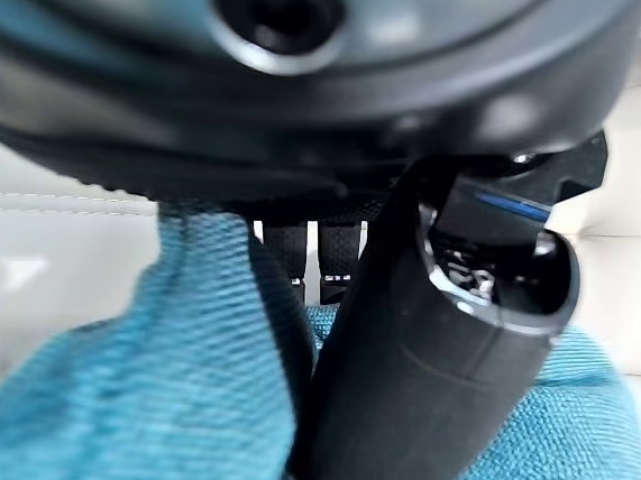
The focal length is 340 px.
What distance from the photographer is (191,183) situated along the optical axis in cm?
6.4

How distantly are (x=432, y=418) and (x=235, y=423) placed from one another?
0.125ft

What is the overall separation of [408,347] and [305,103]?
4.6 cm

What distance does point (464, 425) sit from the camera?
64 mm

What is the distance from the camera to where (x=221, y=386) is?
0.066 meters

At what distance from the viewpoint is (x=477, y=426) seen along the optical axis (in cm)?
6.5

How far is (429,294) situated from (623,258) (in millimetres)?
593

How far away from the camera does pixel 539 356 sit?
59 mm

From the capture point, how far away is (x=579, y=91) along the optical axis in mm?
54

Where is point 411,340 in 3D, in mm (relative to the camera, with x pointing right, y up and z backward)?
(17, -19, -62)

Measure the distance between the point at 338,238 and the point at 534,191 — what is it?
0.072 meters

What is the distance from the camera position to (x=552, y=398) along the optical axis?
8.1 cm

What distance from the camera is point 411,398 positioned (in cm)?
6.4

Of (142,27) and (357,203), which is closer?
(142,27)

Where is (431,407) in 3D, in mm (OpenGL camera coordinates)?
(22, -33, -64)

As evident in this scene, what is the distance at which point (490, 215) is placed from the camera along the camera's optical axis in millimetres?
67

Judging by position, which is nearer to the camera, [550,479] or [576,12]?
[576,12]

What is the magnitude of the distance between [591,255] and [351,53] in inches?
23.34

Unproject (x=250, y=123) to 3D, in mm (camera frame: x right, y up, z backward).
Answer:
(-11, 18, -56)

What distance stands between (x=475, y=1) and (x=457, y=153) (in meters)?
0.022

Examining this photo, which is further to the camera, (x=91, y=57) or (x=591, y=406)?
(x=591, y=406)
